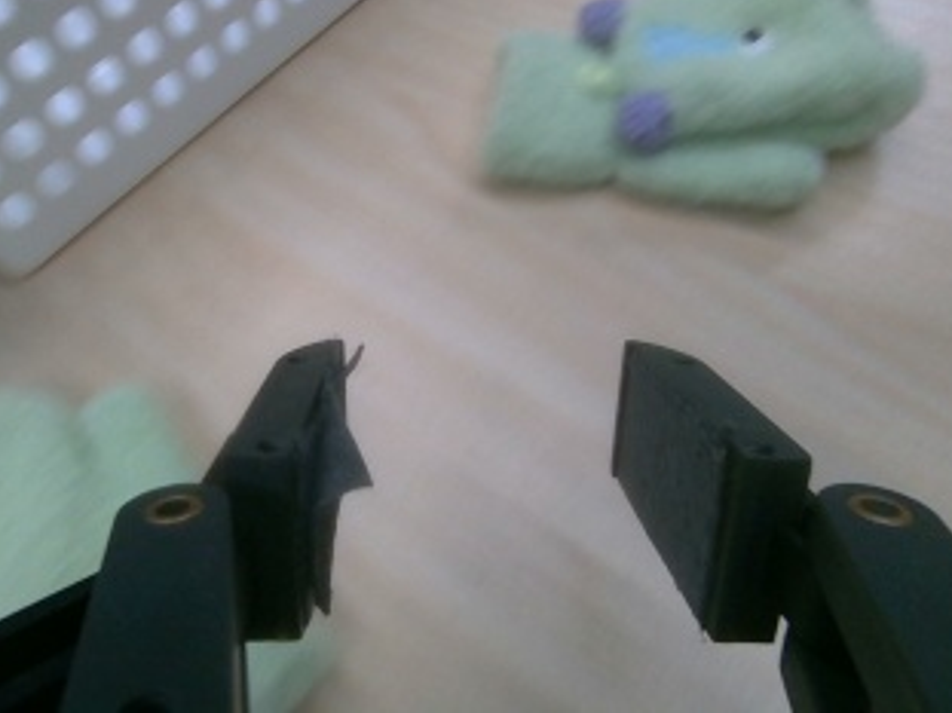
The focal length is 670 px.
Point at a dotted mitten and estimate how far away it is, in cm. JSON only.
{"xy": [705, 102], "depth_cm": 17.8}
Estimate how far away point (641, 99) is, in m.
0.183
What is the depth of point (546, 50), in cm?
20.5
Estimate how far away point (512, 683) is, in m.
0.132
